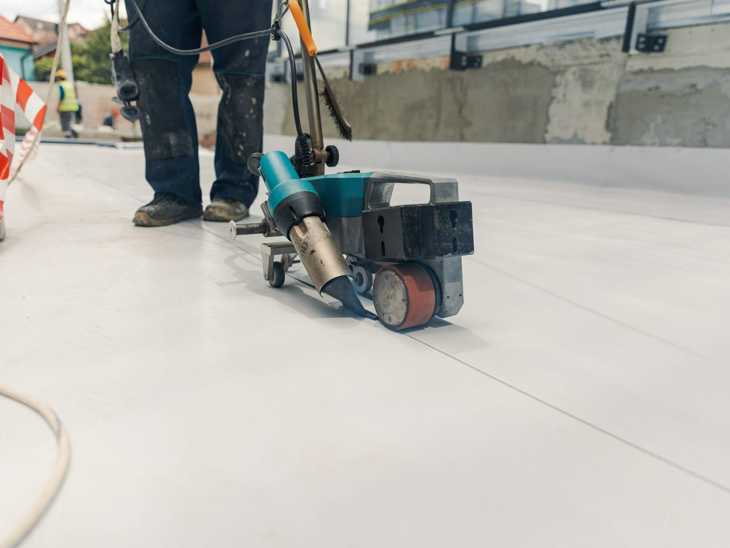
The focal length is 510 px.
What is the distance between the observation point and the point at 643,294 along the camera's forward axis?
3.84 feet

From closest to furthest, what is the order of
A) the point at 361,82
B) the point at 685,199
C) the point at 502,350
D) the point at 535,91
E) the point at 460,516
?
the point at 460,516 < the point at 502,350 < the point at 685,199 < the point at 535,91 < the point at 361,82

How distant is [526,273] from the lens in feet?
4.38

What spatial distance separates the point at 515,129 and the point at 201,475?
4.42 m

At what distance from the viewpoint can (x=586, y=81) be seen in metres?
3.91

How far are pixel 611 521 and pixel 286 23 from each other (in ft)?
22.8

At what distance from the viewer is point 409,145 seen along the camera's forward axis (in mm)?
5365

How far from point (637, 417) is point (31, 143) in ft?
9.31

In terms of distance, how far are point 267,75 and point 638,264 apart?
719 cm

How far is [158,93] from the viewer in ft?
5.75

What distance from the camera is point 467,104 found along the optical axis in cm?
479

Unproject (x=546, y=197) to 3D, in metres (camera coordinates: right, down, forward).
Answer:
(1.10, -0.46, 3.06)

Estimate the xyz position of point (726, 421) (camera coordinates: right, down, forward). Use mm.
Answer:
(453, 186, 628)

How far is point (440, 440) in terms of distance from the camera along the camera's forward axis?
579 millimetres

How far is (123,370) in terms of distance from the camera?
0.72 meters

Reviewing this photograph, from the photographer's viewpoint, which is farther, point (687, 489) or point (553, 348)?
point (553, 348)

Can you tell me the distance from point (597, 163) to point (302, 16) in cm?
343

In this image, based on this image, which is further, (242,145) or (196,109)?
(196,109)

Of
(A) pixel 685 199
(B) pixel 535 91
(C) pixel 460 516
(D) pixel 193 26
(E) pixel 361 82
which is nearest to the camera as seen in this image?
(C) pixel 460 516

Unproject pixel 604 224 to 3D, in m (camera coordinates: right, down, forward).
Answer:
(1.01, -0.21, 2.13)

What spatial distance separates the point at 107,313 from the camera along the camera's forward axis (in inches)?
37.0

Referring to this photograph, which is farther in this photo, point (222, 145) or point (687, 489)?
point (222, 145)

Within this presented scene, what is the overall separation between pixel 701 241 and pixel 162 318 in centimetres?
179
